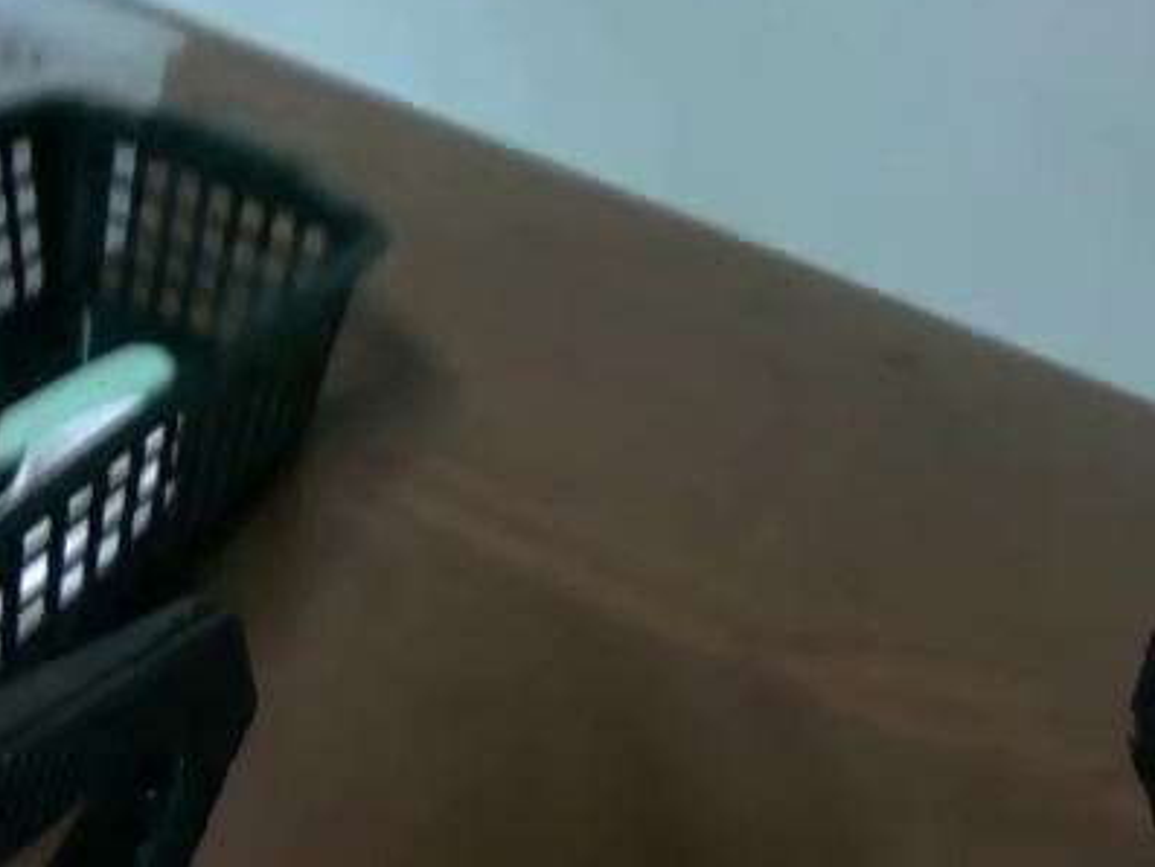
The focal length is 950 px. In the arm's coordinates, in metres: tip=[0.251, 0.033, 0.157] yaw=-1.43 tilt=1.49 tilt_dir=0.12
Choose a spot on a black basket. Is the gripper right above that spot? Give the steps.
Black basket: pixel (202, 260)
Going straight down, the gripper lands: below the image
Error right in the image ~ -0.148 m
Error up in the image ~ 0.238 m
Image right, in the arm's axes = (cos(yaw), sin(yaw)) = (cos(-1.43), sin(-1.43)) = (0.140, -0.990)
Image up, in the arm's axes = (-sin(yaw), cos(yaw)) = (0.990, 0.140)
Move = error right * image right + error up * image up = -0.148 * (0.140, -0.990) + 0.238 * (0.990, 0.140) = (0.215, 0.180) m
New position = tip + move = (0.251, 0.033) + (0.215, 0.180) = (0.466, 0.213) m
Distance to move = sqrt(0.215**2 + 0.180**2) = 0.280 m
Lined up (within 0.02 m)? 0.280 >= 0.02, so no
